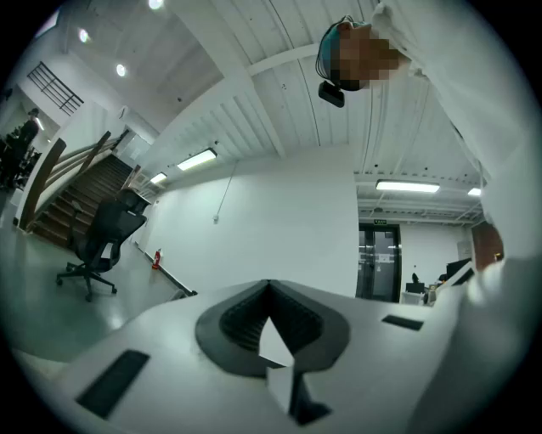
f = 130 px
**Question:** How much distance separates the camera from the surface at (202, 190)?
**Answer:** 2.394 metres

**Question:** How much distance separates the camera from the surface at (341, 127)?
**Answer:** 1.346 metres

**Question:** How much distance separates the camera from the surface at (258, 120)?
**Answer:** 1.523 metres

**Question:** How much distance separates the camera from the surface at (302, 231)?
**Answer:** 1.314 metres

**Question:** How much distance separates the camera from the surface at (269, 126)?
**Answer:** 1.383 metres

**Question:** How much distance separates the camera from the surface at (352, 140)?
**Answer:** 1.468 metres

